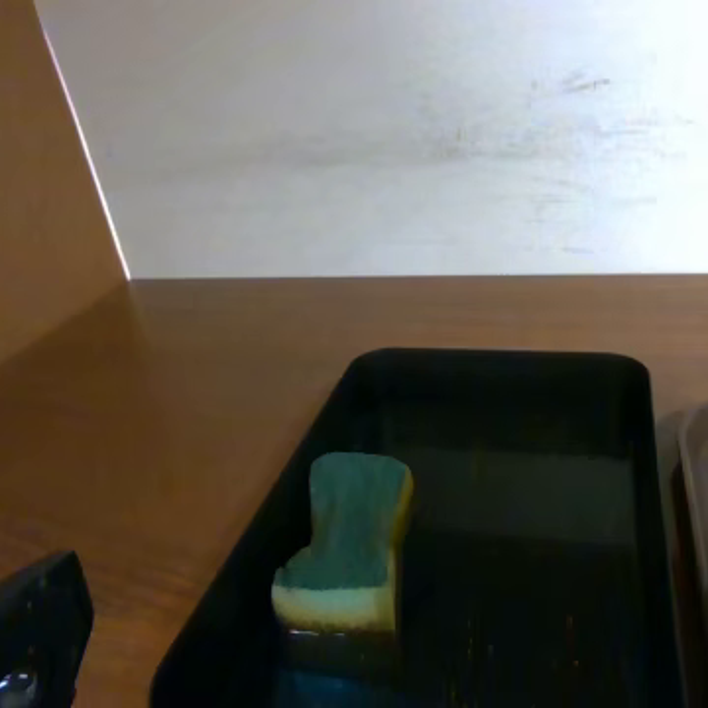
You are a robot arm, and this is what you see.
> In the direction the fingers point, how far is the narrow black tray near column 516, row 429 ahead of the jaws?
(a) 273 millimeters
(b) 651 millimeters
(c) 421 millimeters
a
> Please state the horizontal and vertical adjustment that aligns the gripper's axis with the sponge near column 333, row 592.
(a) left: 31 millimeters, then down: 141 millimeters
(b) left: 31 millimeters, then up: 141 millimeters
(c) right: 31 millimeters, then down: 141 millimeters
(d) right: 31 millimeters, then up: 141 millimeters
a
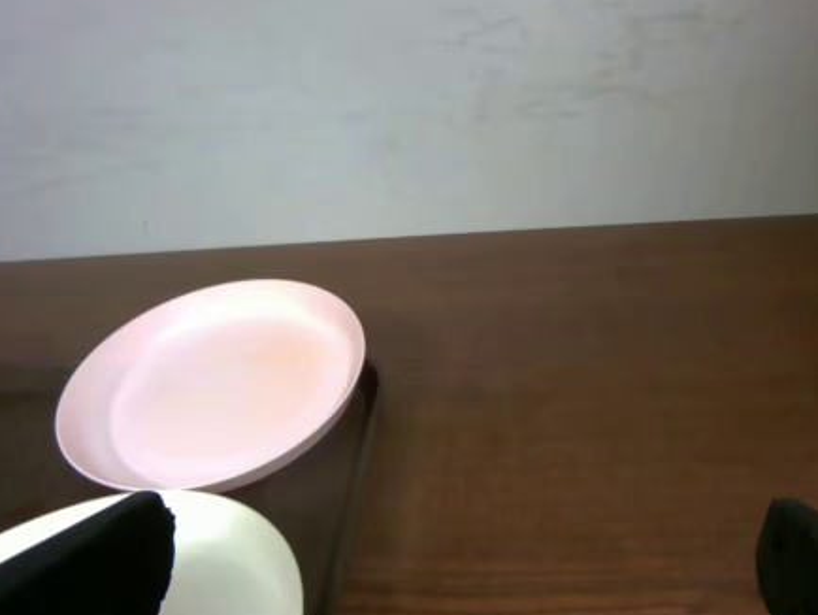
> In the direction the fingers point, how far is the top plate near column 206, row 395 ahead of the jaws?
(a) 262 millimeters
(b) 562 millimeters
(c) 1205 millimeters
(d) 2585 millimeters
a
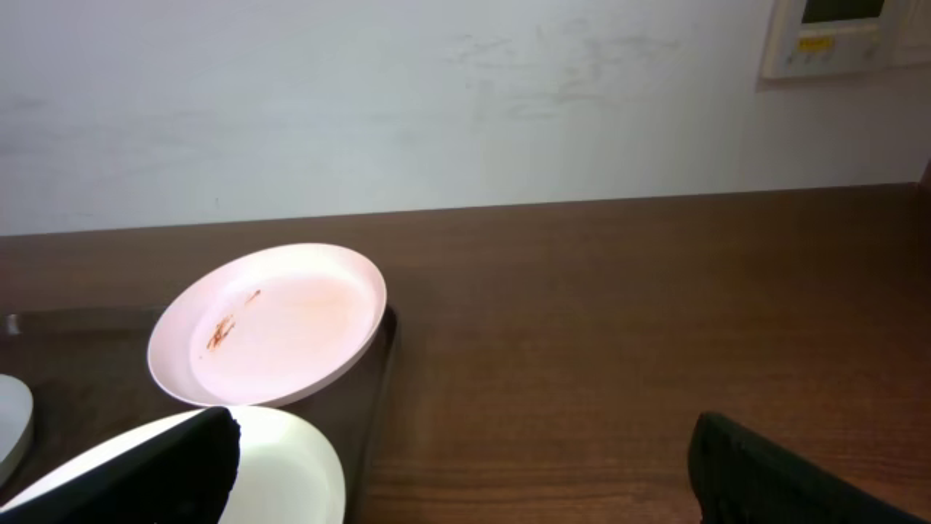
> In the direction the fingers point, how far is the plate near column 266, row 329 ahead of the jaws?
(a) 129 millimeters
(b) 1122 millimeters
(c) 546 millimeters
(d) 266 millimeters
d
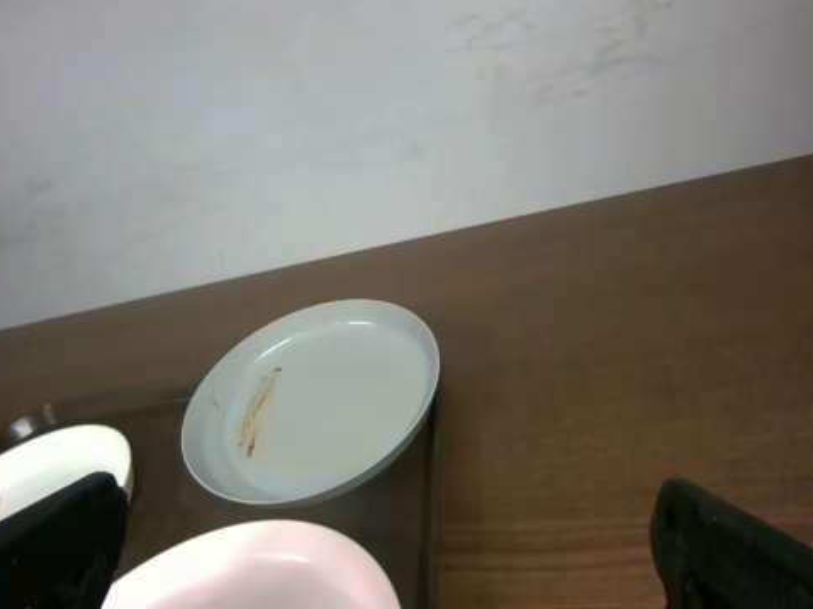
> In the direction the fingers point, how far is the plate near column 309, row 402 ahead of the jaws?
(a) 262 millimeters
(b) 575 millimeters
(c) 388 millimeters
a
